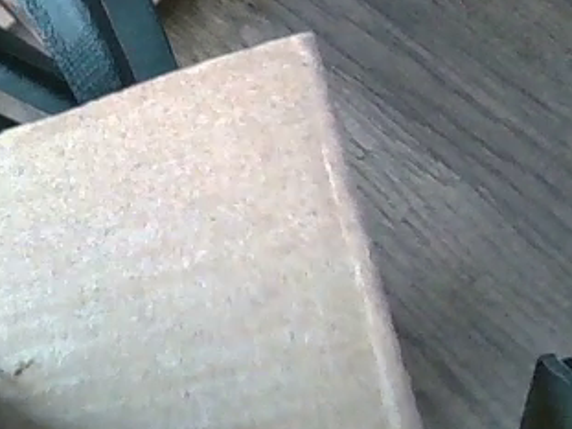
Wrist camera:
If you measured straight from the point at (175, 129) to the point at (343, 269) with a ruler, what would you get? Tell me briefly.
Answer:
2.6 cm
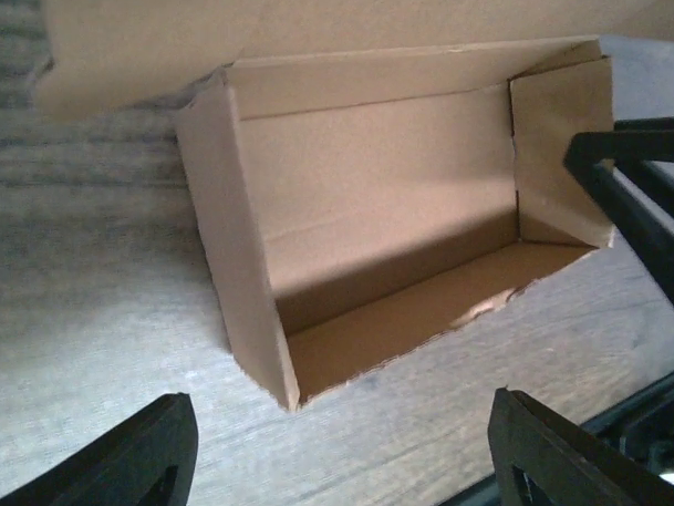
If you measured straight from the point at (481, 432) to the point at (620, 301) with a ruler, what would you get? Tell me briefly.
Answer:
16.6 cm
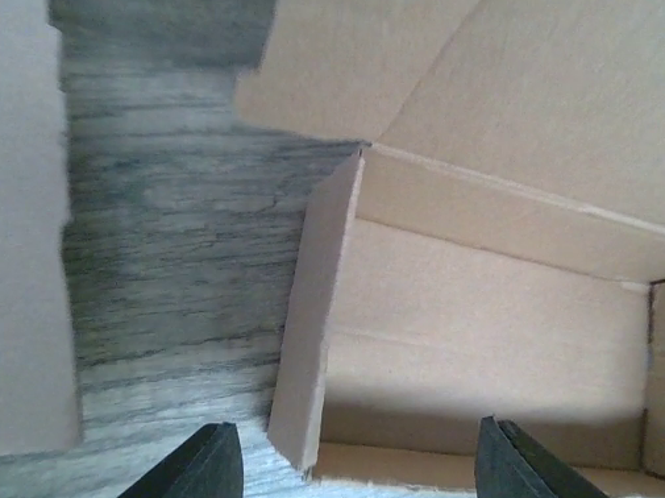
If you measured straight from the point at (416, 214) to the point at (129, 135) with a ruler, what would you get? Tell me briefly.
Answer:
10.8 cm
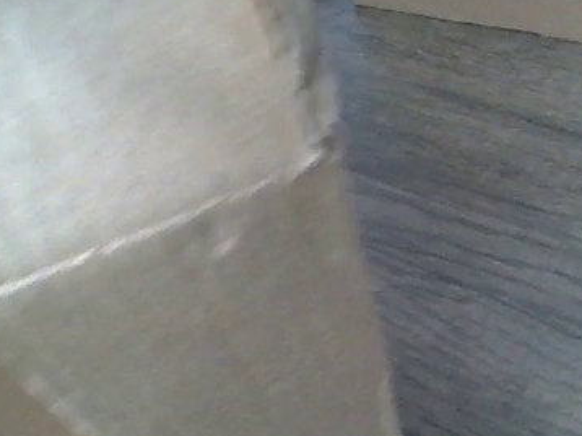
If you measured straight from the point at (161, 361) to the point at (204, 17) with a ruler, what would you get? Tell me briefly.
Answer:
4.7 cm
